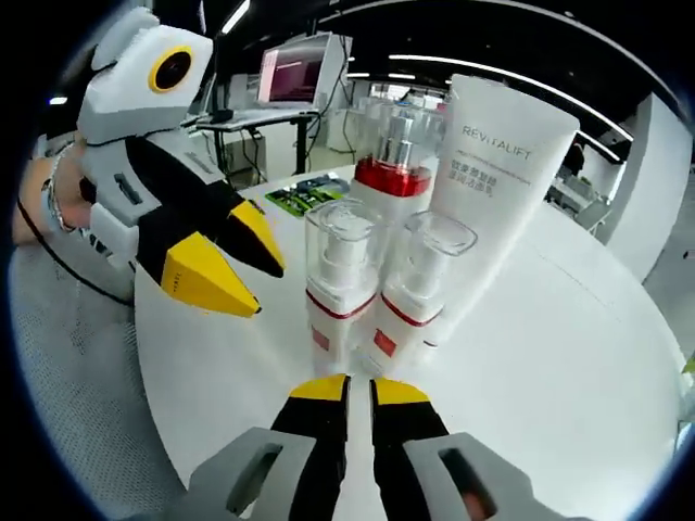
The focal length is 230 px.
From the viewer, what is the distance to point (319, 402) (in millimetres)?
77

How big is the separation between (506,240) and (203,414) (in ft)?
0.707

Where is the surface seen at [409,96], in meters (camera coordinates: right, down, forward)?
(0.999, -3.682, 3.713)

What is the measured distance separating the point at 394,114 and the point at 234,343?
196mm

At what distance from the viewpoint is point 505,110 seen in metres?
0.063

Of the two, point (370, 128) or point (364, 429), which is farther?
point (364, 429)

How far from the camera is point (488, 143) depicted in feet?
0.248

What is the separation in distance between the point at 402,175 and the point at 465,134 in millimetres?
39

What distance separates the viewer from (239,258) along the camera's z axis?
123 millimetres

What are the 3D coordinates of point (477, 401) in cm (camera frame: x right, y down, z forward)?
(9.2, 10.4, 14.6)

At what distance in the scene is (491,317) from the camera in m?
0.215

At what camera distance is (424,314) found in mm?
98

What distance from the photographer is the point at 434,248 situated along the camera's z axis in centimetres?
8.1

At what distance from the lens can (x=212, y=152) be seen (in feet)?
3.906

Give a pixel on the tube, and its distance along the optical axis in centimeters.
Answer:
(489, 185), 8.2 centimeters

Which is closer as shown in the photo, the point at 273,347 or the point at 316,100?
the point at 273,347

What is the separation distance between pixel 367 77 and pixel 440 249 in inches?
217.62

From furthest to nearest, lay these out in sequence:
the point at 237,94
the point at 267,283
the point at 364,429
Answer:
the point at 237,94
the point at 267,283
the point at 364,429
